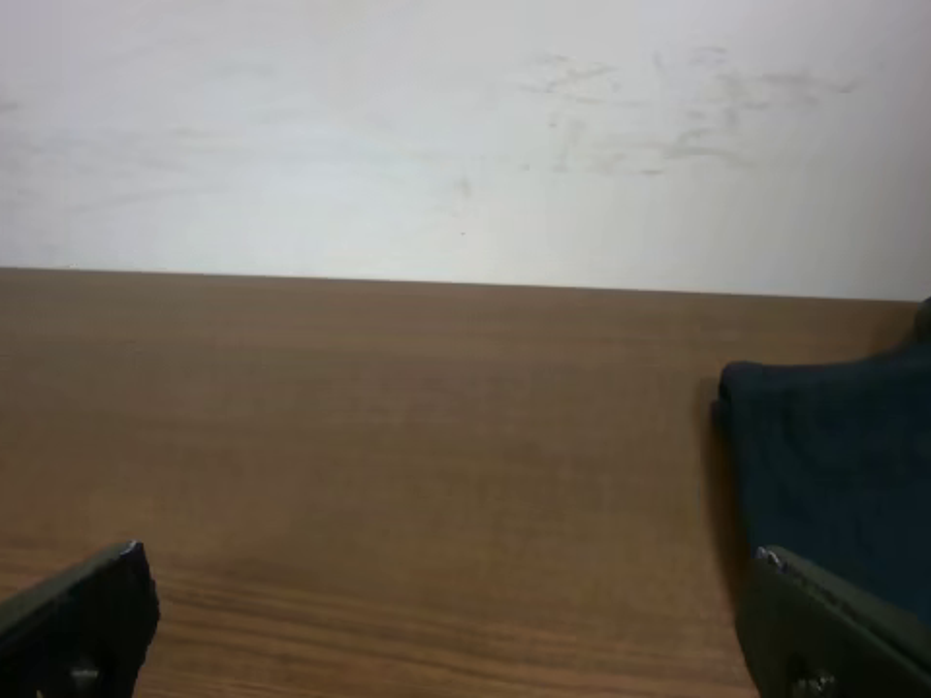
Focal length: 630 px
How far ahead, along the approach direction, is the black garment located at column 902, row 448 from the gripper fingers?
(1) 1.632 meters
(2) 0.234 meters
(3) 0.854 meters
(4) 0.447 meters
2
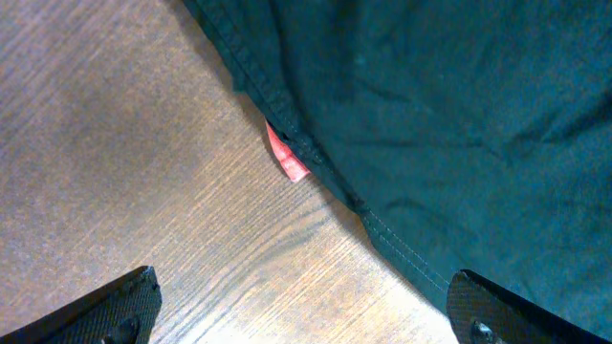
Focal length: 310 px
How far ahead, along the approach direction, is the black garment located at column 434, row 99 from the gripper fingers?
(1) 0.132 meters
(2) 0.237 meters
1
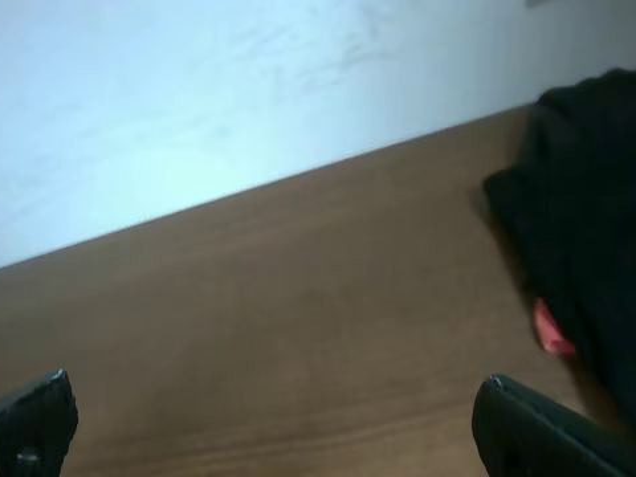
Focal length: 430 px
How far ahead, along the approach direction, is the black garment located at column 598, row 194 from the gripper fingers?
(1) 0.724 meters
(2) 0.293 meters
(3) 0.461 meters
2
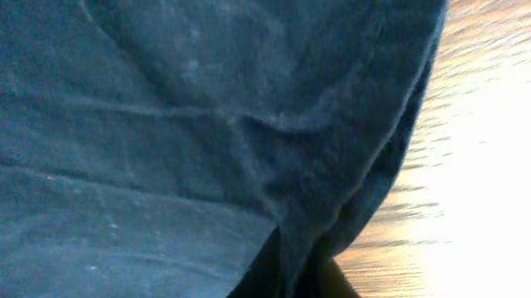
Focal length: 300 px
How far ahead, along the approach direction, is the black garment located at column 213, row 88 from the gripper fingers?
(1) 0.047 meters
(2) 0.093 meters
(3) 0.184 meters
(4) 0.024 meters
4
